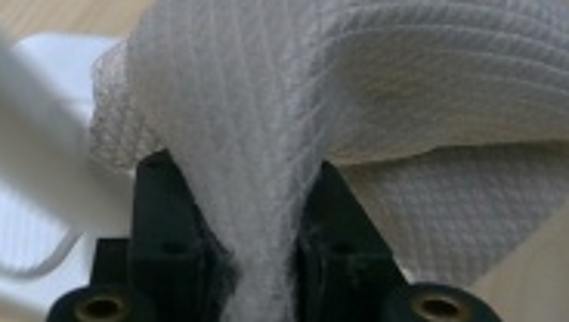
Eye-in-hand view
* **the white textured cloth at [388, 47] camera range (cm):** 10
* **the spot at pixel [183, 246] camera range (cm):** 8
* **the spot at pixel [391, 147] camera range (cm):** 11
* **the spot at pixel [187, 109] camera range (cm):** 9
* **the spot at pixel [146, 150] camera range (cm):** 12
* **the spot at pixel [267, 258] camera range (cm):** 8
